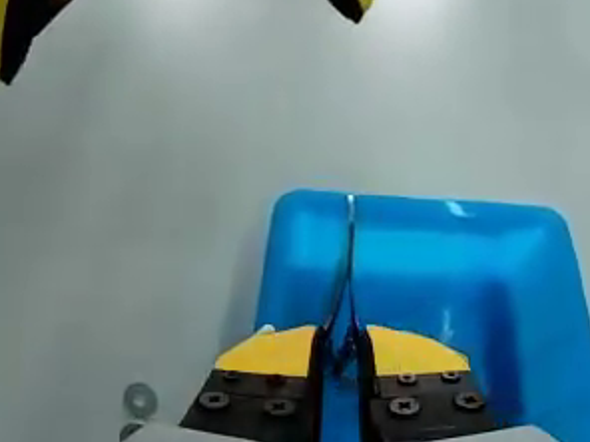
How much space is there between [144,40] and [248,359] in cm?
30.4

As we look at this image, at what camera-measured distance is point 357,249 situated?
7.16 inches

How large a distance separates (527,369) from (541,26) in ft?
1.15

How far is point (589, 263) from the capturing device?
19.6 cm

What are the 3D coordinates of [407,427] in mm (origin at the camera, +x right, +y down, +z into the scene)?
(19, 39, 70)

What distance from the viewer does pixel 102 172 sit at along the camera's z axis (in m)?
0.24

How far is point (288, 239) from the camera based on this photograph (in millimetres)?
155

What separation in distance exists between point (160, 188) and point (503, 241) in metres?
0.18

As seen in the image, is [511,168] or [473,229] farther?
[511,168]

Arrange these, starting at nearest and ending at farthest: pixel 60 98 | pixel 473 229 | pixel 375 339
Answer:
pixel 375 339, pixel 473 229, pixel 60 98

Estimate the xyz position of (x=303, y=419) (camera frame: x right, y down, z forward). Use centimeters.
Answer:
(0.1, 3.8, 7.4)

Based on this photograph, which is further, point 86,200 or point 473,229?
point 86,200

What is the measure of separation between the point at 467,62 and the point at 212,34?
21.1 centimetres

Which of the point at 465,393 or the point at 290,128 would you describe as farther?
the point at 290,128

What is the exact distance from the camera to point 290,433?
0.07 m

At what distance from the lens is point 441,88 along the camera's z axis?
279mm

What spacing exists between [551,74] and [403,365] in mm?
316

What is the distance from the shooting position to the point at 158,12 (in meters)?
0.34

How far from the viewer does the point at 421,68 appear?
0.955 ft

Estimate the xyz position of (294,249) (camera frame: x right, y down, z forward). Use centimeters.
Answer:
(-0.1, 1.2, 17.4)

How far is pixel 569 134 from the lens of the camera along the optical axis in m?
0.25

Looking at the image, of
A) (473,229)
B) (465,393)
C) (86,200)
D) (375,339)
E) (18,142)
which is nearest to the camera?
(465,393)

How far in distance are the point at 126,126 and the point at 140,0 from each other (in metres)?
0.19
